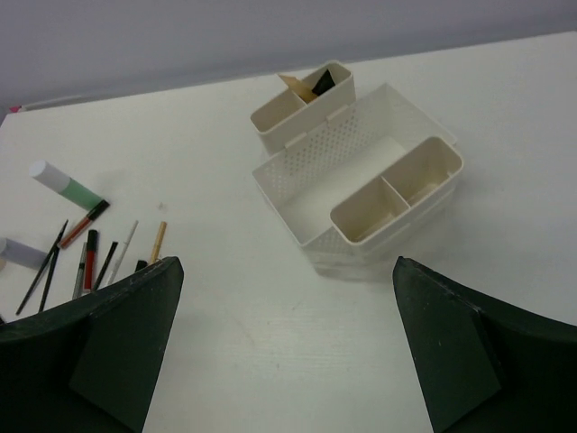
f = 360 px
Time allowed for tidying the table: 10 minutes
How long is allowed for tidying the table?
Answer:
10 minutes
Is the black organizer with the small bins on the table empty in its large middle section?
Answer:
The organizer is white, not black, and its large middle section is empty.
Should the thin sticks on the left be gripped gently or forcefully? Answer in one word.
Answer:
Gently
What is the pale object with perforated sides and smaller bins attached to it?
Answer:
A storage basket
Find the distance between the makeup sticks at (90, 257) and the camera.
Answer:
544 mm.
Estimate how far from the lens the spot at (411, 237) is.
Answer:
434 mm.
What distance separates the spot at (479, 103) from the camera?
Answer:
492 mm.
